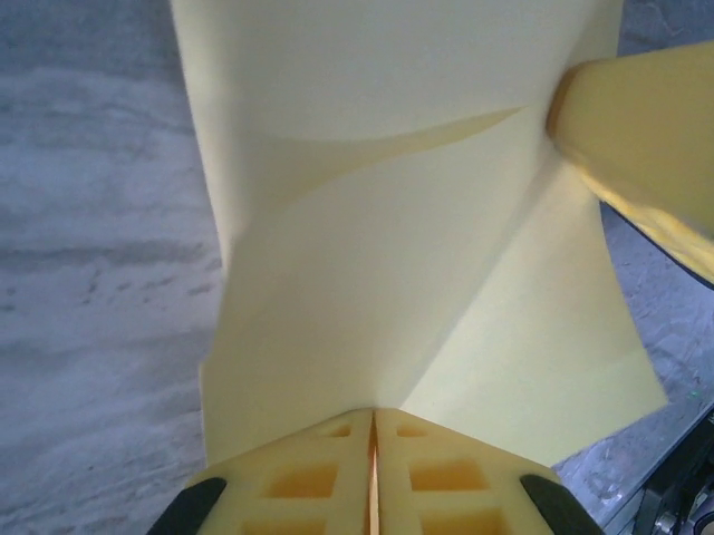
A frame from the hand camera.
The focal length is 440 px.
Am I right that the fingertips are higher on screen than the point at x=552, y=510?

yes

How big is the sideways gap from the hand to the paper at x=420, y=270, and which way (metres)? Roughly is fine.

0.01 to the right

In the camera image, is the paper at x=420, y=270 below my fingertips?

no

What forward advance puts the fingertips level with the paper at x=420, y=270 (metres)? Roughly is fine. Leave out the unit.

0.01

